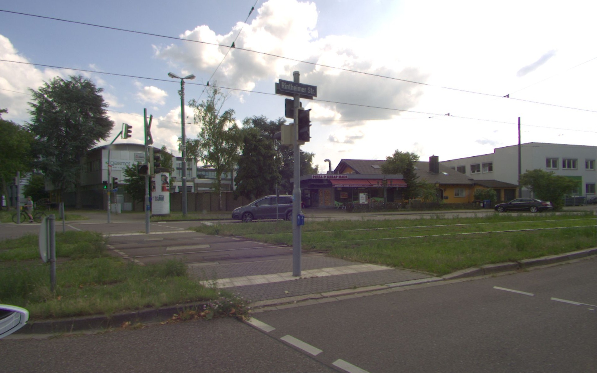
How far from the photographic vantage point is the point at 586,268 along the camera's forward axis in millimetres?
6329

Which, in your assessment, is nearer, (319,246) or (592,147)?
(319,246)

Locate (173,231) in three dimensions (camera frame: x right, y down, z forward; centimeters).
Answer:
(-560, 168, 1367)

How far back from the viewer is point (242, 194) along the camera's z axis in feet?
104

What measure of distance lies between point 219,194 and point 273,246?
1032 inches

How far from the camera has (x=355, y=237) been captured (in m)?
11.1

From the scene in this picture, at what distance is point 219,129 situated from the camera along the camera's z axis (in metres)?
32.3

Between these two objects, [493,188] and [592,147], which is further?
[592,147]

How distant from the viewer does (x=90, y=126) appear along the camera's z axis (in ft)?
133

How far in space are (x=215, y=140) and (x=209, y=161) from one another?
282 centimetres

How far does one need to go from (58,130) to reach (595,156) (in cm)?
8223

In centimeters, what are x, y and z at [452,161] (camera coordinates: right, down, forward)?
(3060, -583, 6094)

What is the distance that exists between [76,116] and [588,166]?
7909 cm

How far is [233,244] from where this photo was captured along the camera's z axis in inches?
385

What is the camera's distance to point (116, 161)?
44.4 metres

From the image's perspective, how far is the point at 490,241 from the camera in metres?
9.24

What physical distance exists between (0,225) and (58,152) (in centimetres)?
2693

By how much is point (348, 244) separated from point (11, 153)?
46308 millimetres

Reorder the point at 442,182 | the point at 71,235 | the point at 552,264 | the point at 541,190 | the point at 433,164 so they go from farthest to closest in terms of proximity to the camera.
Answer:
the point at 433,164, the point at 442,182, the point at 541,190, the point at 71,235, the point at 552,264

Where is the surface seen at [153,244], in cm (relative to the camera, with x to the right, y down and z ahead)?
(-480, 165, 1009)

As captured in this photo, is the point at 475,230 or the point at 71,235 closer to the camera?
the point at 71,235

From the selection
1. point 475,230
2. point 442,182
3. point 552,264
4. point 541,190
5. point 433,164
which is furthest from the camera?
point 433,164

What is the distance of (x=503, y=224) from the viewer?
16.5 metres
